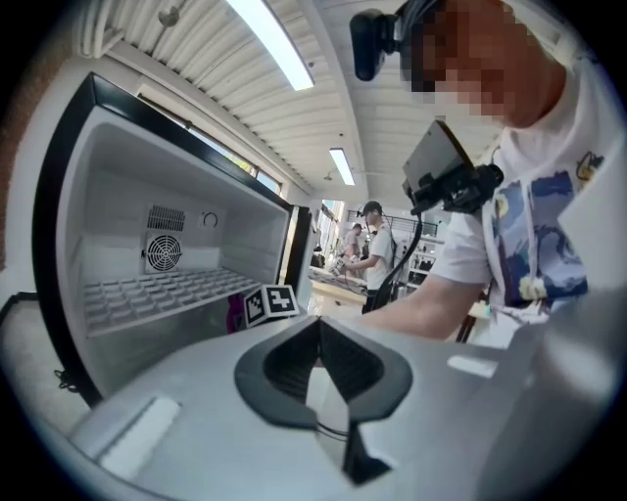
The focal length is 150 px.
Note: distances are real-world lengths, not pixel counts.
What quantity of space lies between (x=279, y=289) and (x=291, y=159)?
3150 millimetres

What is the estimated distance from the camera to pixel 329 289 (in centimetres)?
126.3

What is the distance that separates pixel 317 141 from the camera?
6.767 feet

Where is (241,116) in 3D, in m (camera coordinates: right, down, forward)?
(-1.036, -1.875, 1.640)

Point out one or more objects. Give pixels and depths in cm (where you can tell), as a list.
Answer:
- tabletop (338, 287): 137.3 cm
- background person (377, 256)

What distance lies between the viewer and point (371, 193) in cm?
352.1

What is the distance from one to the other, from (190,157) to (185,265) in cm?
28.3

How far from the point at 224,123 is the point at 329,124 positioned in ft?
4.885

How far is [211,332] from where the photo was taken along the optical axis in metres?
0.350

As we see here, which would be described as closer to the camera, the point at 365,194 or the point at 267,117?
the point at 267,117

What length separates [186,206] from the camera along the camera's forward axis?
0.264 m

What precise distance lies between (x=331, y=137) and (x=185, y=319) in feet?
8.146

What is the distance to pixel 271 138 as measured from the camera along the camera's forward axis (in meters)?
2.144

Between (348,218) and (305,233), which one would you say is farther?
(348,218)

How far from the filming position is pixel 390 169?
2338mm

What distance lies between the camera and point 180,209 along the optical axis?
25.4 centimetres

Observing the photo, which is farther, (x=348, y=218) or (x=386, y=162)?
(x=348, y=218)

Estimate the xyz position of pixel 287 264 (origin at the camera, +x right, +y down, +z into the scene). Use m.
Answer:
(-0.057, 0.045, 0.334)
